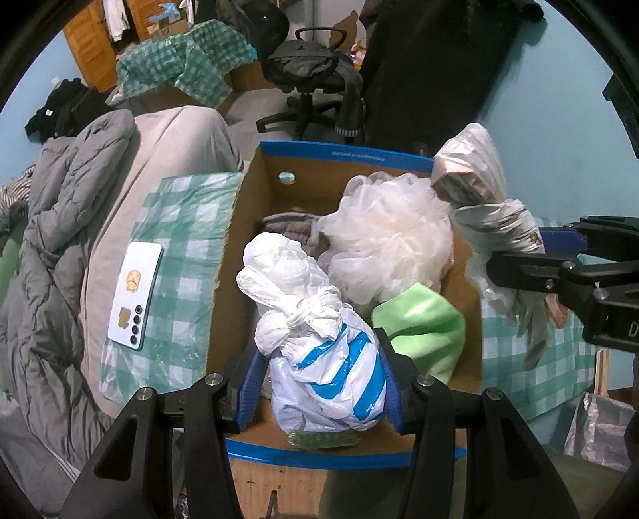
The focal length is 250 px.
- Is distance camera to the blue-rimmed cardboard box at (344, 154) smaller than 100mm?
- no
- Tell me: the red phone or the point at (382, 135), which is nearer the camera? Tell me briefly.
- I don't see a red phone.
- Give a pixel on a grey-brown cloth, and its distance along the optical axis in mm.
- (288, 226), 258mm
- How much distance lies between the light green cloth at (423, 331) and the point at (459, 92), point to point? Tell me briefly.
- Straight-line distance, the light green cloth at (423, 331) to the point at (459, 92): 1045mm.
